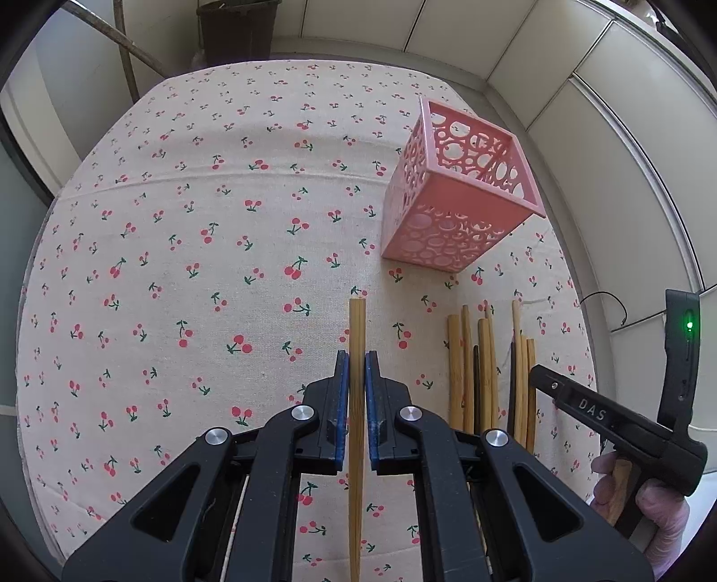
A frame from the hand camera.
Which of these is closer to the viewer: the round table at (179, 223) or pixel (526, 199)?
Pixel (526, 199)
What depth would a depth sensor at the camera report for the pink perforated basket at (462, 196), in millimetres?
131 millimetres
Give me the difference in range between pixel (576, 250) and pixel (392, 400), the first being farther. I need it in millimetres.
549 millimetres
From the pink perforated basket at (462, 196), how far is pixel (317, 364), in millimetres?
131 millimetres
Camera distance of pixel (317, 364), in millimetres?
172 millimetres
